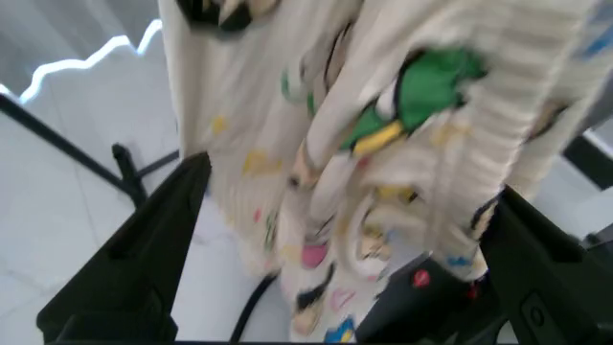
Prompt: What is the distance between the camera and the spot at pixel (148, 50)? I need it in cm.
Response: It's roughly 107.3 centimetres from the lens.

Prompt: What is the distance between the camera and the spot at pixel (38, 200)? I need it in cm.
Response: It's roughly 85.4 centimetres from the lens.

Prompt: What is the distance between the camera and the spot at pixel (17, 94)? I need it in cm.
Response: It's roughly 98.9 centimetres from the lens.

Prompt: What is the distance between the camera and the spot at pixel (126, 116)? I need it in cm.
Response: It's roughly 97.3 centimetres from the lens.

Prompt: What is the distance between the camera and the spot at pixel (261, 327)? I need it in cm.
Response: It's roughly 71.2 centimetres from the lens.

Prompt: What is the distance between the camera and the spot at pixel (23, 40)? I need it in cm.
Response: It's roughly 94.9 centimetres from the lens.

